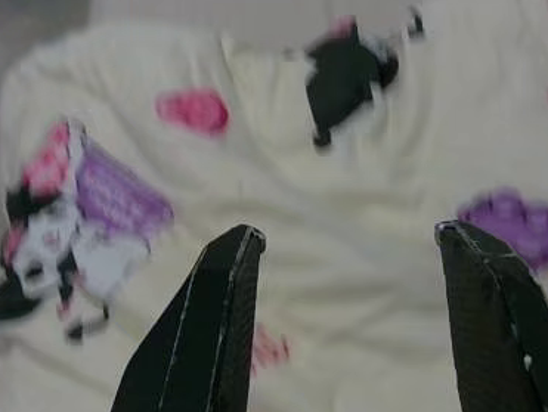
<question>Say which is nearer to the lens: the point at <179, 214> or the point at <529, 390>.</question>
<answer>That would be the point at <529, 390>.</answer>
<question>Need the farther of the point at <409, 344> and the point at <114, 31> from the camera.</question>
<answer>My answer is the point at <114, 31>.</answer>
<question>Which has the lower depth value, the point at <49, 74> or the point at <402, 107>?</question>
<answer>That's the point at <402, 107>.</answer>
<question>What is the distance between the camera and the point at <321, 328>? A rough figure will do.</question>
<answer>457 mm.</answer>
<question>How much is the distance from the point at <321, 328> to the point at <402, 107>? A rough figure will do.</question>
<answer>239 mm</answer>
